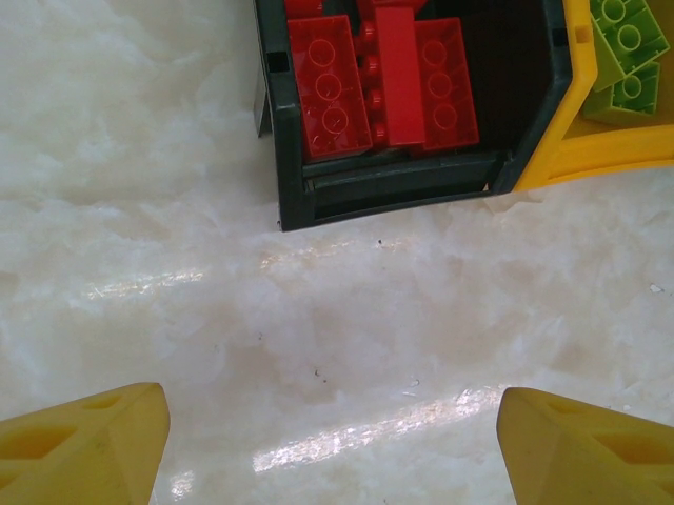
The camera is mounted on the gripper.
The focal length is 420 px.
For this image, determine the depth of the black bin located at 400,183. [cm] Just the number. -> 18.9
For this image, determine the depth of the surface at 511,314. [cm] Just the number. -> 24.9
For this image, determine the depth of the surface at 448,196. [cm] Just the number. -> 20.2
For this image, determine the depth of the surface at 26,145. [cm] Just the number. -> 19.1
For this image, determine the depth of the surface at 248,189. [cm] Just the number. -> 21.4
For this image, determine the depth of the surface at 494,20. [cm] Just the number. -> 18.8
What distance is the surface at 95,58 from the camera at? [cm] Just the number. -> 19.7
